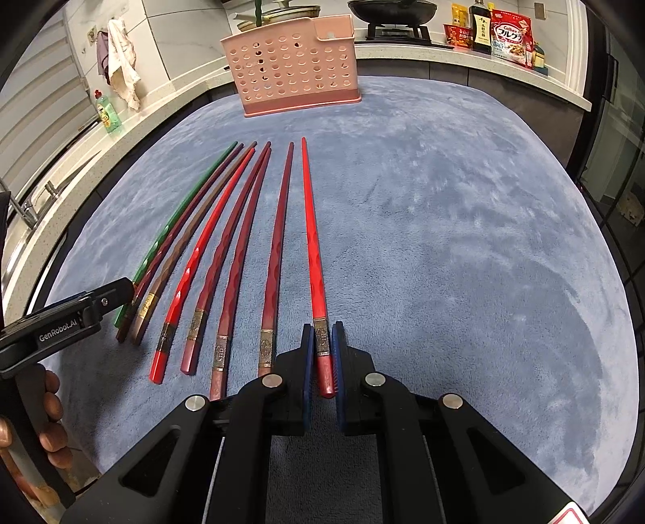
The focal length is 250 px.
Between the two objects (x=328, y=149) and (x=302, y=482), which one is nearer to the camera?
(x=302, y=482)

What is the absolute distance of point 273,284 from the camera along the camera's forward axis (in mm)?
142

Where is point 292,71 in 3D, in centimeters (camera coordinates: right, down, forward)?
(-4.4, -27.7, 26.3)

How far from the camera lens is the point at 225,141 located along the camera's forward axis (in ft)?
0.916

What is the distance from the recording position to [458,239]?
14.3cm

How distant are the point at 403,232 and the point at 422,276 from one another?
0.034 m

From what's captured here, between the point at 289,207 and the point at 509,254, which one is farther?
the point at 289,207

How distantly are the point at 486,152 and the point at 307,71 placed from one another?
253mm

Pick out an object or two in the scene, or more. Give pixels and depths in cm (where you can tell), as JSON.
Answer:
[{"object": "pink perforated utensil holder", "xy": [294, 68], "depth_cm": 25.8}, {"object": "bright red chopstick", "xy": [310, 225], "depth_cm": 16.3}, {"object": "cereal bag", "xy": [510, 36]}]

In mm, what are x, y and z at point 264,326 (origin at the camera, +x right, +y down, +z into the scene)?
(-32, 29, 128)

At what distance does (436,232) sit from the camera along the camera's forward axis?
148mm

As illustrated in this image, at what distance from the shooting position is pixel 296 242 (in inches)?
6.32

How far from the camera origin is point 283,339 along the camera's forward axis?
4.93 inches

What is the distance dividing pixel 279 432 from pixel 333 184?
0.570ft

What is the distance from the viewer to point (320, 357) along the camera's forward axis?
0.111m

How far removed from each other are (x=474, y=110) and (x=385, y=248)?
1.030 ft

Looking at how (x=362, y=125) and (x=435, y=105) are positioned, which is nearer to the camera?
(x=362, y=125)

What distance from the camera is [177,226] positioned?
0.189 metres
